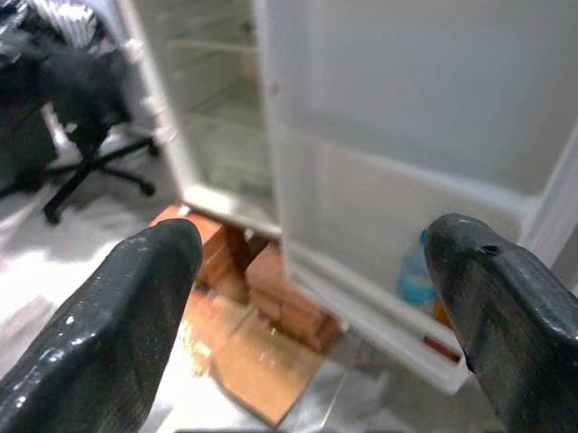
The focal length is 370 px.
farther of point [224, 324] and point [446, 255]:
Point [224, 324]
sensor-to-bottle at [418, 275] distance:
0.53 meters
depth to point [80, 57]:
1.15 meters
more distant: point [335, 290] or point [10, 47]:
Point [10, 47]
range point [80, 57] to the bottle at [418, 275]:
1.20 meters
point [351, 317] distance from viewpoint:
0.63 meters
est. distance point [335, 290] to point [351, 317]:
0.05 meters
